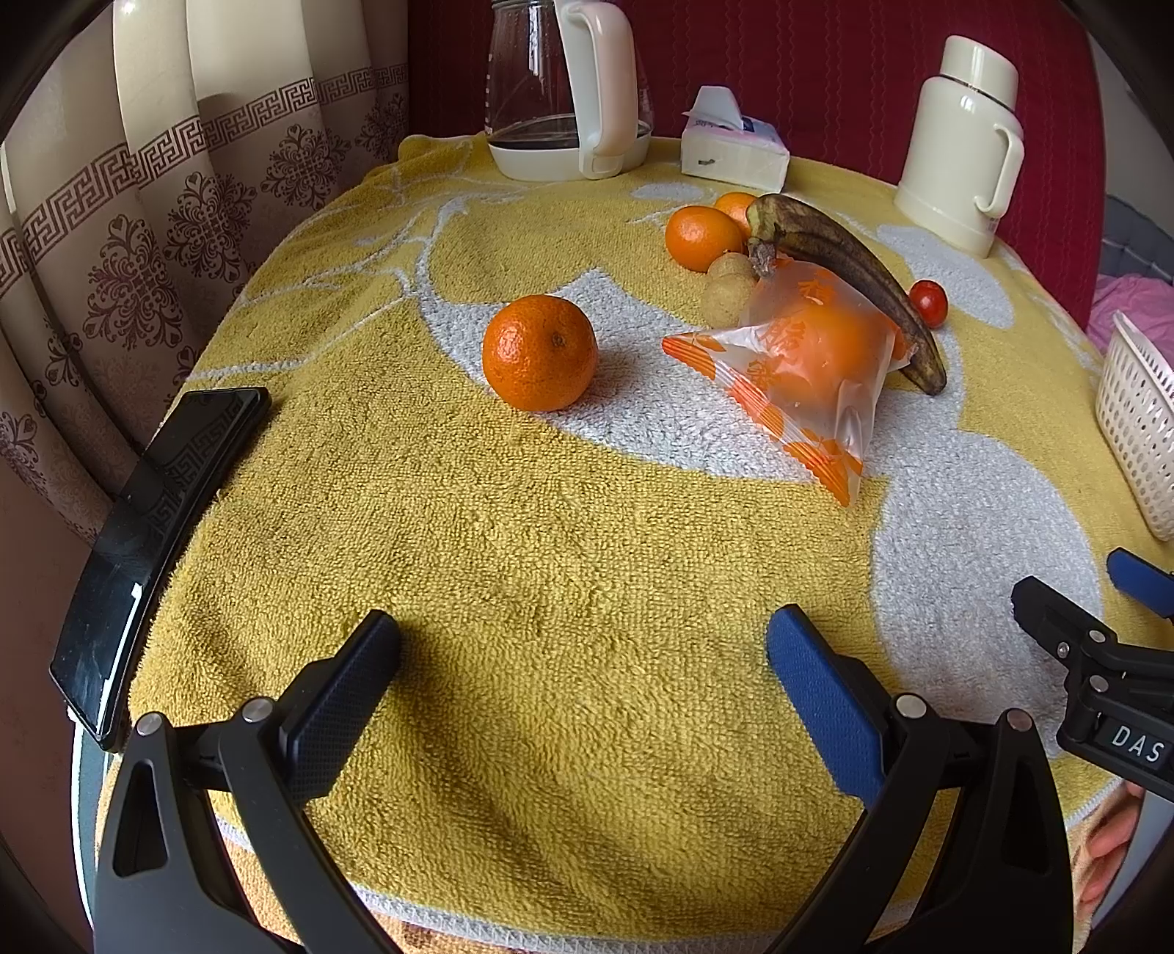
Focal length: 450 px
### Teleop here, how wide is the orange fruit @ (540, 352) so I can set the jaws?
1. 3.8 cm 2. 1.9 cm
1. 3.8 cm

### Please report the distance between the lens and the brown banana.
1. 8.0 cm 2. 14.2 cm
2. 14.2 cm

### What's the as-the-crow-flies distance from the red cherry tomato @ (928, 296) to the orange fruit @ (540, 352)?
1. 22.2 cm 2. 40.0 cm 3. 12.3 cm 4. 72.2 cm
1. 22.2 cm

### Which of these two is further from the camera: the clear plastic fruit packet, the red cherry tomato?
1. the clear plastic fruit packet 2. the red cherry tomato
2. the red cherry tomato

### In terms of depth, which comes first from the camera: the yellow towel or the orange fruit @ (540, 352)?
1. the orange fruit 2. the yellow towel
2. the yellow towel

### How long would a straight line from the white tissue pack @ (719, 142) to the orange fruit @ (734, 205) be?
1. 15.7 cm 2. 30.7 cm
1. 15.7 cm

